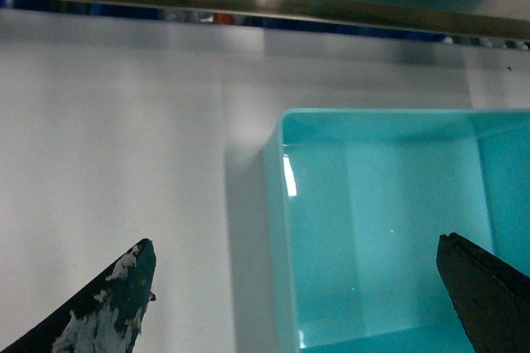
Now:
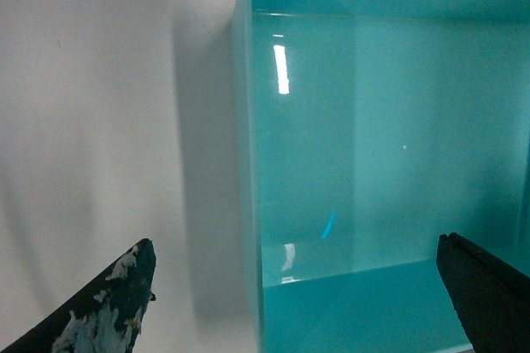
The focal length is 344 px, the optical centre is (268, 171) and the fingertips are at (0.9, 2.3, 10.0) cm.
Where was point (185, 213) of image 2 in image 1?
[232, 288]
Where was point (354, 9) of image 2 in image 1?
[343, 139]
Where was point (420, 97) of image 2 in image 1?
[396, 192]
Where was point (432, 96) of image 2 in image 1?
[404, 191]
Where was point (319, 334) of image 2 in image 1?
out of view
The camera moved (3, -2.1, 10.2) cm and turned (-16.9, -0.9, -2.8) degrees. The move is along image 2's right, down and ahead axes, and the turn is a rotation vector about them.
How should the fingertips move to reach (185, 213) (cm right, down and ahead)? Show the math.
In image 1: (232, 288)
Lens distortion: small
Without the rotation = (232, 288) rotated by (16.9, 0.9, 2.8) degrees = (236, 181)
Parallax in x = 236 - 185 = 51 px
Pixels from centre = 236 - 268 = -32 px
Depth = (focal length × move right - pixels from centre × move ahead) / parallax = (344 × 3 - (-32) × 10.2) / 51 = (1032 - (-326.4)) / 51 = 1358.4 / 51 = 26.6 cm
Right of the camera = (x - centre x) × depth / focal length = (185 - 268) × 26.6 / 344 = -6.4 cm
Down from the camera = (y - centre y) × depth / focal length = (213 - 171) × 26.6 / 344 = 3.2 cm
From the fingertips = (right, down, depth) - fingertips = (-6.4, 3.2, 26.6) - (0.9, 2.3, 10.0) = (-7.3, 0.9, 16.6) cm
If I closed now, would that point be between the fingertips? no
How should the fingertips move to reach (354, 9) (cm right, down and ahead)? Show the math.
In image 1: (343, 139)
Lens distortion: small
Without the rotation = (343, 139) rotated by (16.9, 0.9, 2.8) degrees = (359, 35)
Parallax in y = 35 - 9 = 26 px
Pixels from centre = 35 - 171 = -136 px
Depth = (focal length × move down - pixels from centre × move ahead) / parallax = (344 × (-2.1) - (-136) × 10.2) / 26 = (-722.4 - (-1387.2)) / 26 = 664.8 / 26 = 25.6 cm
Right of the camera = (x - centre x) × depth / focal length = (354 - 268) × 25.6 / 344 = 6.4 cm
Down from the camera = (y - centre y) × depth / focal length = (9 - 171) × 25.6 / 344 = -12.1 cm
From the fingertips = (right, down, depth) - fingertips = (6.4, -12.1, 25.6) - (0.9, 2.3, 10.0) = (5.5, -14.4, 15.6) cm
If I closed now, would that point be between the fingertips? no
